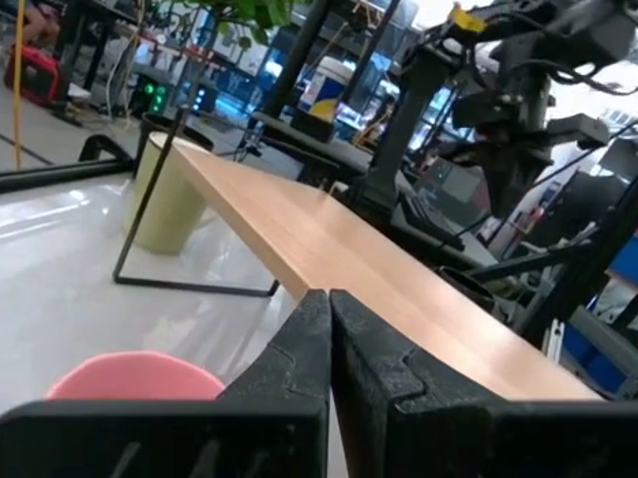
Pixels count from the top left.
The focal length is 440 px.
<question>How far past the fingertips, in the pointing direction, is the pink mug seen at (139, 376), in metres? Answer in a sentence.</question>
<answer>Measured along the approach axis, the fingertips are short of the pink mug seen at (139, 376) by 0.079 m.</answer>
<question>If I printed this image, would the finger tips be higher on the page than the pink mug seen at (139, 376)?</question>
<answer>Yes.</answer>
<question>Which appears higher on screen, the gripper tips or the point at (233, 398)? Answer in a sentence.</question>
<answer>The gripper tips are higher in the camera image.</answer>
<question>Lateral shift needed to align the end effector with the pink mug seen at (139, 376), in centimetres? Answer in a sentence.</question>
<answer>The sideways correction needed to align the end effector with the pink mug seen at (139, 376) is 8.0 cm left.</answer>
